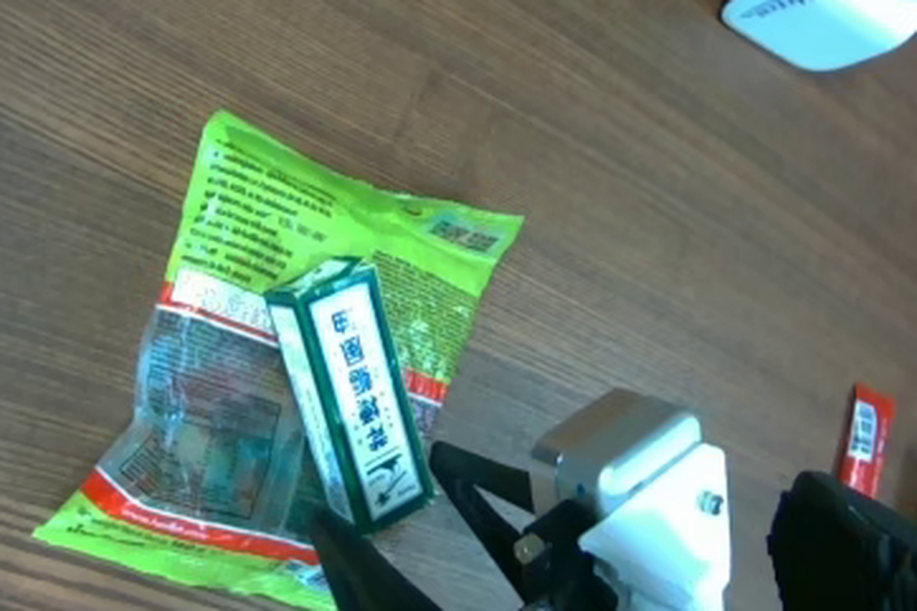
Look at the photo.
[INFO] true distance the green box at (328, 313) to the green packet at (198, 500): 8 cm
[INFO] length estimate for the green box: 10 cm
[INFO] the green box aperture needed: 4 cm
